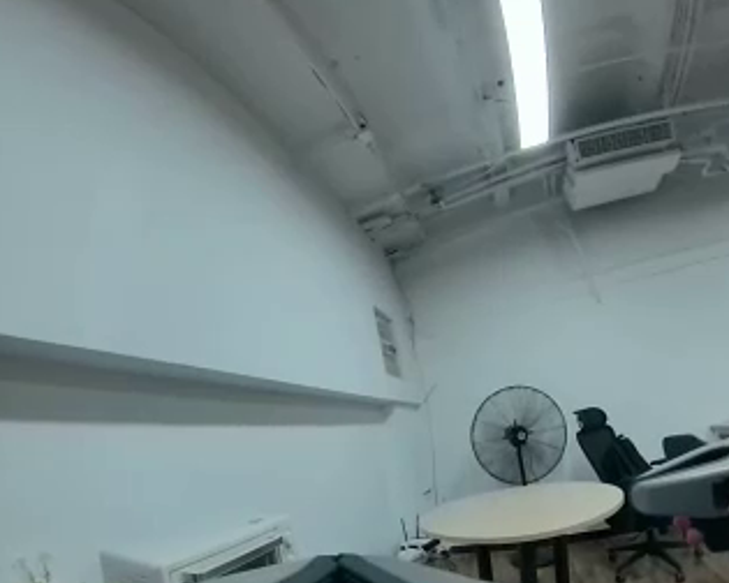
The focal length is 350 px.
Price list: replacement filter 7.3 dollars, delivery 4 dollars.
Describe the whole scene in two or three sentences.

This is a tilted view of an indoor room with plain white walls, exposed pipes on the ceiling and a bright long light overhead. Near the far wall are a round pale table, a large black fan and a black office chair with a headrest. A boxy white unit with a grille hangs from the ceiling.

please estimate depth for the spot at pixel (332, 225)
Answer in a sentence.

The z-distance from the camera to the spot at pixel (332, 225) is 2.52 m.

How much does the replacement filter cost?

7.3 dollars

Say how far the point at (193, 558) is from the spot at pixel (591, 352). Answer in a sentence.

Going straight from the point at (193, 558) to the spot at pixel (591, 352) covers 3.16 m.

Range to the point at (193, 558)? Answer in a sentence.

Looking through the camera, the point at (193, 558) is about 0.50 m away.

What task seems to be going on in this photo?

No clear task is visible, as the camera is mostly facing the walls and ceiling.

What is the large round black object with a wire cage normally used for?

It is used to blow air around and cool a room.

